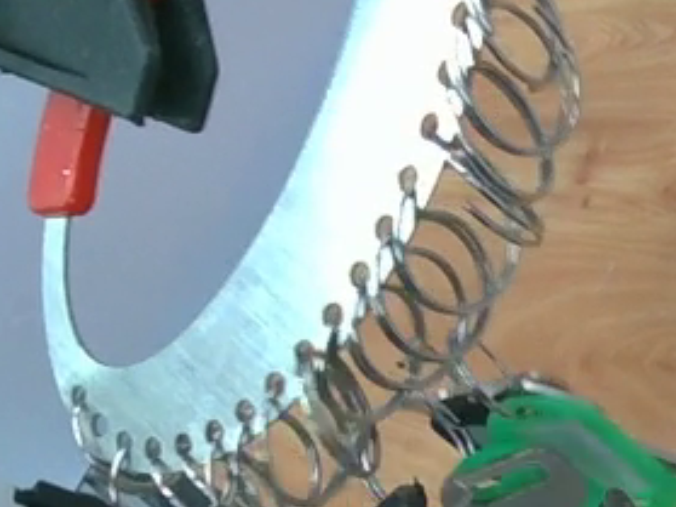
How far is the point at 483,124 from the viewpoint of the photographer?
0.496 ft

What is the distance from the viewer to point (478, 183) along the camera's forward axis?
148mm

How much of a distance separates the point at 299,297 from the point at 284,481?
0.031 meters

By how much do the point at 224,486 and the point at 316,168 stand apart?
54 millimetres

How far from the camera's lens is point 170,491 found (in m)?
0.183

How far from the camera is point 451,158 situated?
0.147 m

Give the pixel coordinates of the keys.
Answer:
[551,466]

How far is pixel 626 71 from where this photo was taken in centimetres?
64.6

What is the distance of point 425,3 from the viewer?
0.152 meters

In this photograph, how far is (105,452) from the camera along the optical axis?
195 millimetres

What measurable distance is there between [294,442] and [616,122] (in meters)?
0.499

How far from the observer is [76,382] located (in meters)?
0.203

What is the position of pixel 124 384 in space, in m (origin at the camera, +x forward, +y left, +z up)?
(0.192, 0.036, -0.023)

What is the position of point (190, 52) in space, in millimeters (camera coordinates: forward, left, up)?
(196, 24, 34)
